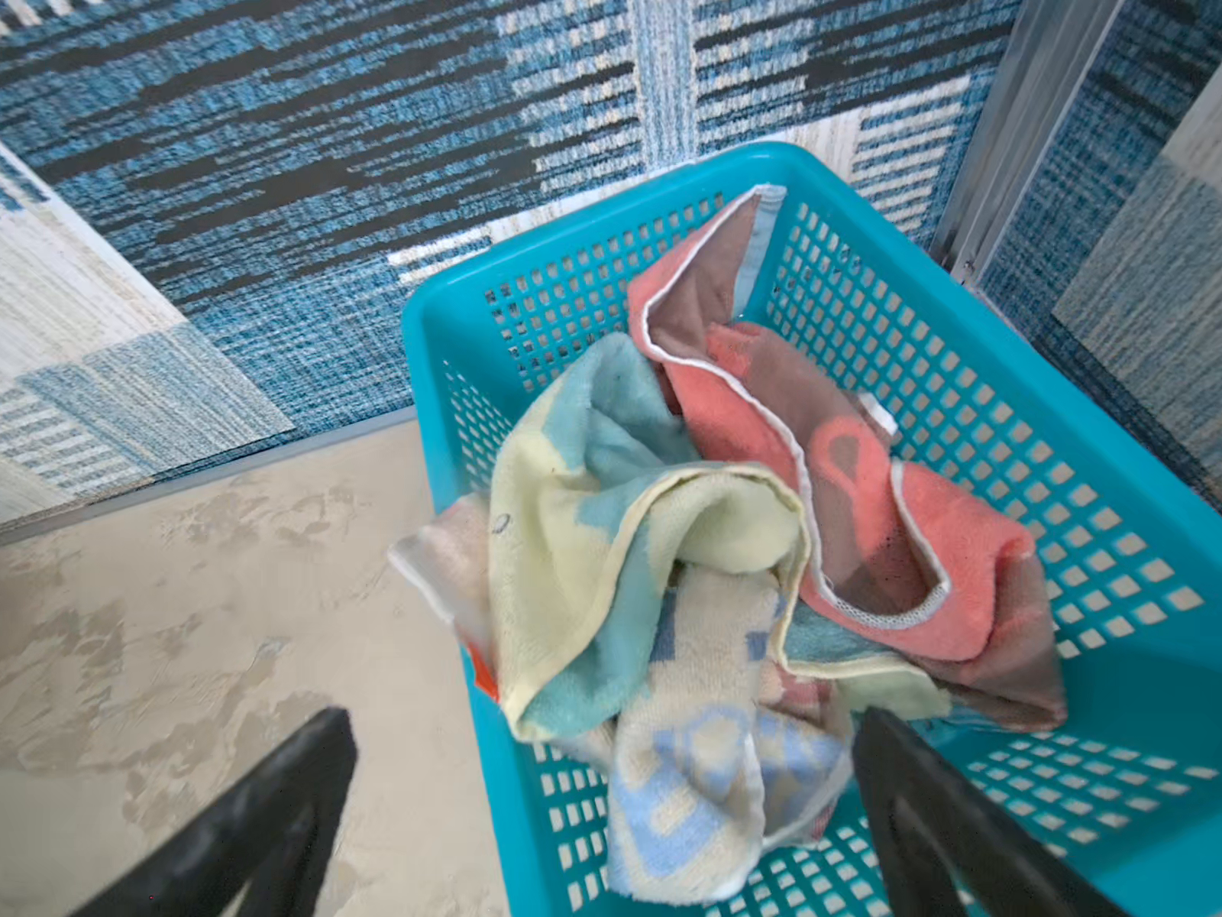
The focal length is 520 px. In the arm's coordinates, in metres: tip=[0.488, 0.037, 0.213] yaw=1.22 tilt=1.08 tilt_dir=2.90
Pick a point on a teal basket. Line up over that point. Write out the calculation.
Teal basket: pixel (1191, 775)
Spot straight below the gripper: (659, 786)
Error right in the picture ≈ 0.163 m
Error up in the picture ≈ 0.000 m
Picture right, in the arm's axes = (cos(yaw), sin(yaw)) = (cos(1.22), sin(1.22)) = (0.344, 0.939)
Picture up, in the arm's axes = (-sin(yaw), cos(yaw)) = (-0.939, 0.344)
Move = error right × picture right + error up × picture up = 0.163 × (0.344, 0.939) + 0.000 × (-0.939, 0.344) = (0.056, 0.153) m
Target = tip + move = (0.488, 0.037) + (0.056, 0.153) = (0.544, 0.190) m
Distance to move = √(0.056² + 0.153²) = 0.163 m
Lined up before moving (within 0.02 m)? 0.163 ≥ 0.02, so no
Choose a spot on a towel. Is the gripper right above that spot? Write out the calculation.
Towel: pixel (900, 568)
Spot straight below the gripper: (659, 786)
Error right in the picture ≈ 0.112 m
Error up in the picture ≈ 0.079 m
Picture right, in the arm's axes = (cos(yaw), sin(yaw)) = (cos(1.22), sin(1.22)) = (0.344, 0.939)
Picture up, in the arm's axes = (-sin(yaw), cos(yaw)) = (-0.939, 0.344)
Move = error right × picture right + error up × picture up = 0.112 × (0.344, 0.939) + 0.079 × (-0.939, 0.344) = (-0.036, 0.132) m
Target = tip + move = (0.488, 0.037) + (-0.036, 0.132) = (0.452, 0.169) m
Distance to move = √((-0.036)² + 0.132²) = 0.137 m
Lined up (within 0.02 m)? 0.137 ≥ 0.02, so no
